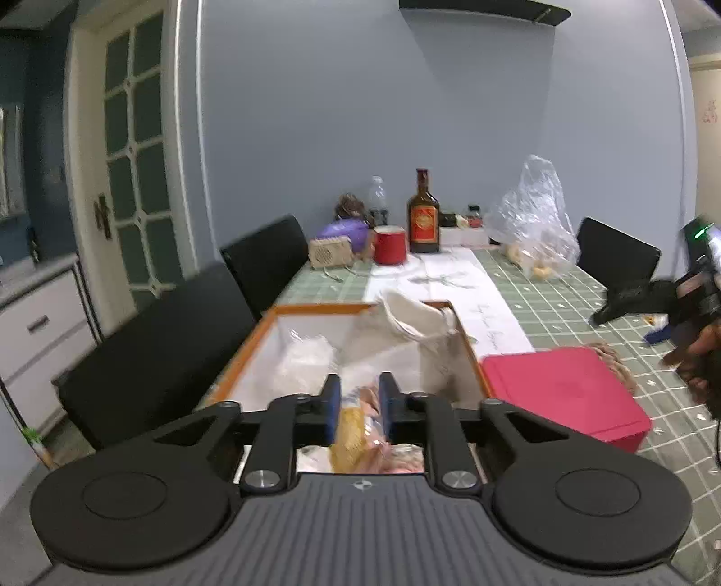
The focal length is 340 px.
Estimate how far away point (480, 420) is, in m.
0.092
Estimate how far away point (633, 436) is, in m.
0.157
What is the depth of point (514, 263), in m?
0.839
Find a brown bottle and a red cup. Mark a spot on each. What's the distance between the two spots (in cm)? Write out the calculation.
Brown bottle: at (424, 210), depth ≈ 93.0 cm
Red cup: at (391, 247), depth ≈ 86.6 cm
Offset across the image ≈ 15.6 cm
Depth offset = 93.0 - 86.6 = 6.4 cm
Total distance = sqrt(offset across the image^2 + depth offset^2) = sqrt(15.6^2 + 6.4^2) = 16.9 cm
